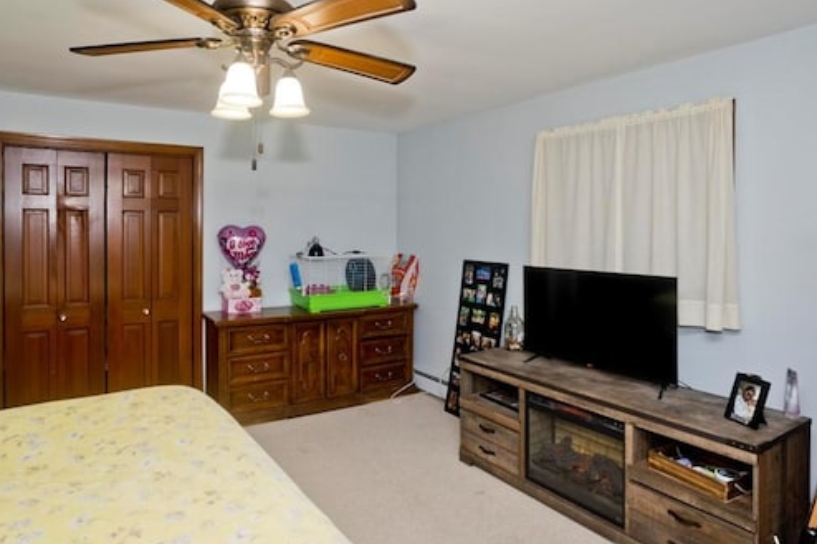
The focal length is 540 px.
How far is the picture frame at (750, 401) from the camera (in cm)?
225.2
